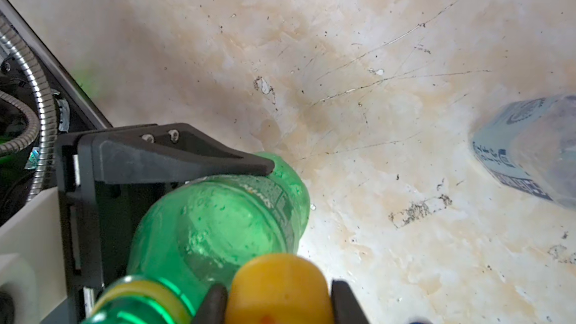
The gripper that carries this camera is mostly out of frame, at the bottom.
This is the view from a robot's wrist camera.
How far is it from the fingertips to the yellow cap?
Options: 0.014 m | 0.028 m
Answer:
0.014 m
